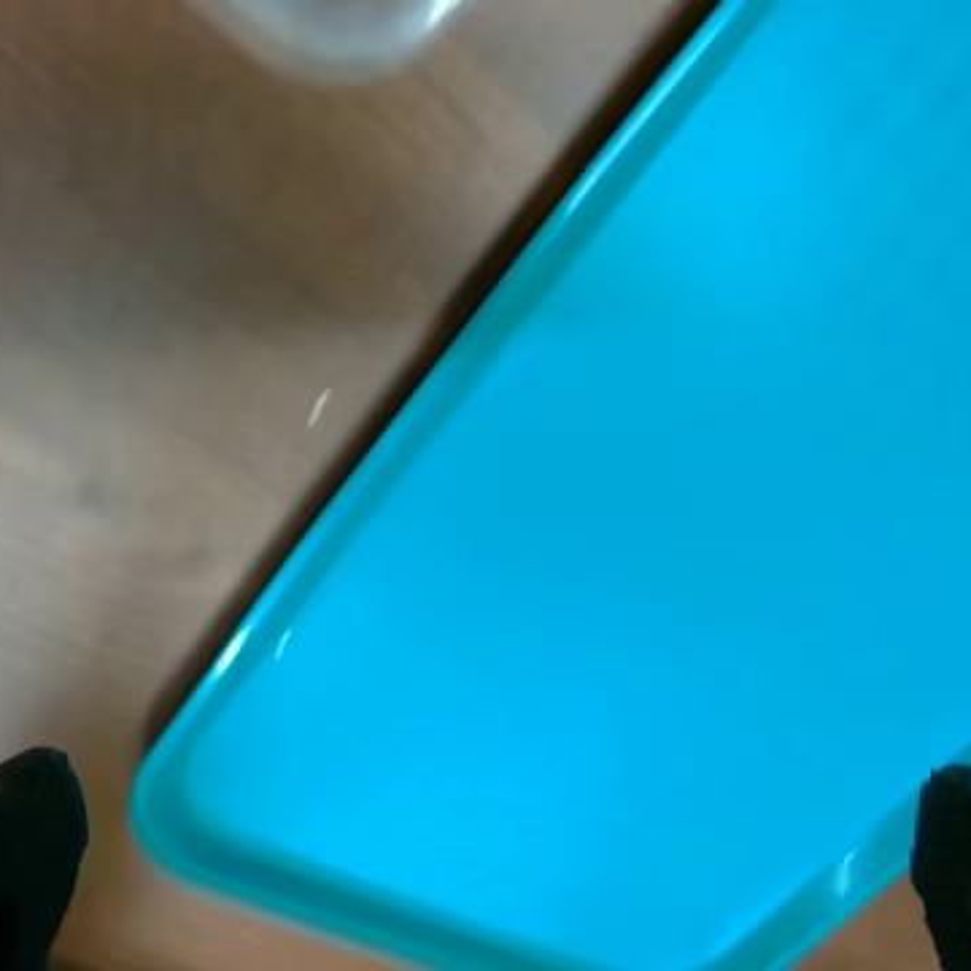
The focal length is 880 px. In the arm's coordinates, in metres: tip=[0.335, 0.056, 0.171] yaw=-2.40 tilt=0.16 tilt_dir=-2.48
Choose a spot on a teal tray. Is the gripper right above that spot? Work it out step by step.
Teal tray: at (872, 430)
Where the gripper would land: (403, 326)
Error right in the image ≈ 0.153 m
Error up in the image ≈ -0.040 m
Image right, in the arm's axes = (cos(yaw), sin(yaw)) = (cos(-2.40), sin(-2.40)) = (-0.737, -0.675)
Image up, in the arm's axes = (-sin(yaw), cos(yaw)) = (0.675, -0.737)
Move = error right · image right + error up · image up = 0.153 · (-0.737, -0.675) + (-0.040) · (0.675, -0.737) = (-0.140, -0.074) m
Goal = tip + move = (0.335, 0.056) + (-0.140, -0.074) = (0.195, -0.018) m
Distance to move = √((-0.140)² + (-0.074)²) = 0.158 m
Lined up (within 0.02 m)? 0.158 ≥ 0.02, so no
